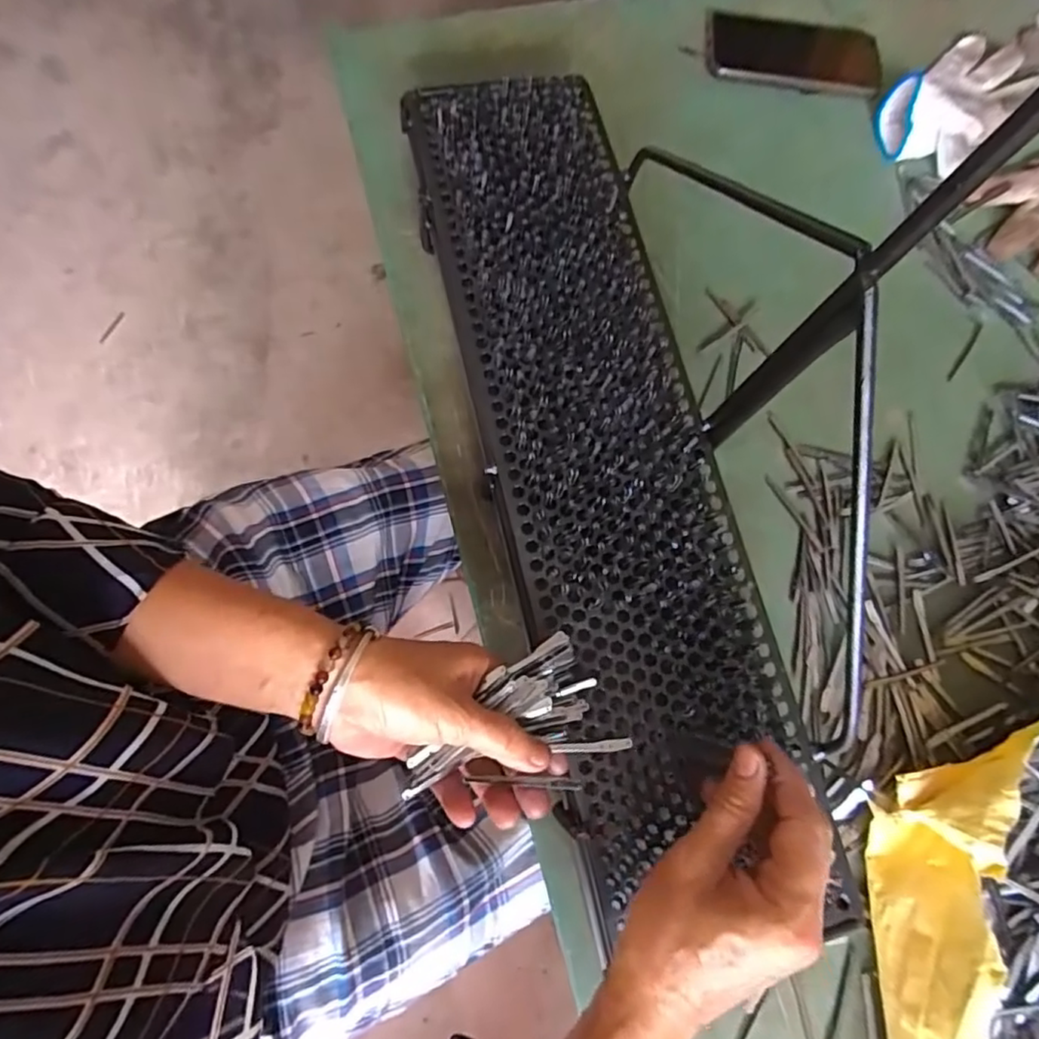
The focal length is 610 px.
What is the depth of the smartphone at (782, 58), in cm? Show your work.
Opposite edges: (706, 44), (881, 67)
Physical size parallel to the image plane ≈ 16.6 cm
Apparent size = √((881 − 706)² + (67 − 44)²) = 177 px
Depth = focal length × physical size / apparent size = 610 × 16.6 / 177 = 57.2 cm
